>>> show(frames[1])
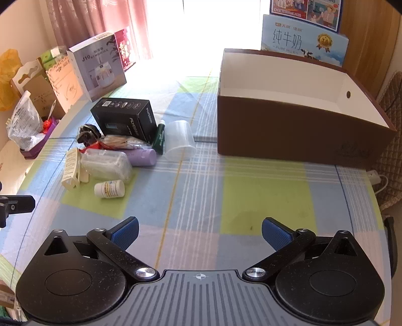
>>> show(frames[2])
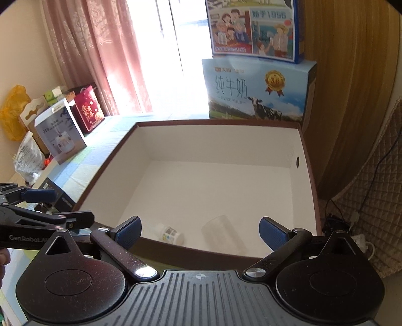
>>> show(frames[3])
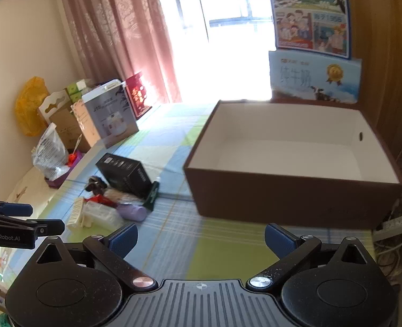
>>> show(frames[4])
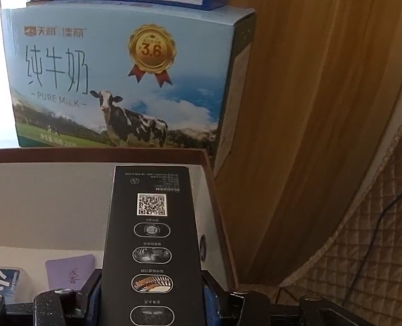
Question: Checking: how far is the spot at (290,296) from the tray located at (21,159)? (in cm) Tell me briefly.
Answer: roughly 58.3 cm

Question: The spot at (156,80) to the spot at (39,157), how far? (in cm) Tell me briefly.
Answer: About 13.3 cm.

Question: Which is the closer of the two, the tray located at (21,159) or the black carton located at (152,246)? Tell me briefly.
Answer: Going with the black carton.

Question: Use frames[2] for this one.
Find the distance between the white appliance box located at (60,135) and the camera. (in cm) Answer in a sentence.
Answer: Its depth is about 50.0 cm.

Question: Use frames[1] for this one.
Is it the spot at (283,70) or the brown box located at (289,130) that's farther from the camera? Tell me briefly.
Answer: Looks like the spot at (283,70).

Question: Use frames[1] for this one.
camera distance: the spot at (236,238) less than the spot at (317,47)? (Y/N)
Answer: Y

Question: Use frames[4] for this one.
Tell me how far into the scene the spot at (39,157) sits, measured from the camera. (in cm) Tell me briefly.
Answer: 22.0 cm from the camera.

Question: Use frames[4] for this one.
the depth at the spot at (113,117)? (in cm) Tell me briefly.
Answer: About 33.6 cm.

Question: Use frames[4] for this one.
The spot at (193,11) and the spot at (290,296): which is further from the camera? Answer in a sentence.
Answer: The spot at (290,296) is further away.

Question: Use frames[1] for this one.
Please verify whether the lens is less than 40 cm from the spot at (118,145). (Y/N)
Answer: Y

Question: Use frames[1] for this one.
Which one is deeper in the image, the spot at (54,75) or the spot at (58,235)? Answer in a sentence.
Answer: The spot at (54,75) is farther.

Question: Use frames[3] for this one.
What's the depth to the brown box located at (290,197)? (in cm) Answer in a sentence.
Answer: It's about 25.4 cm away.

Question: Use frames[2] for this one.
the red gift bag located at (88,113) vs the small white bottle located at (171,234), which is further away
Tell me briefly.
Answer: Probably the red gift bag.

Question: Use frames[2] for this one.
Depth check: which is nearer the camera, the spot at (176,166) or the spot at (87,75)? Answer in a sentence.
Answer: The closer one is the spot at (176,166).

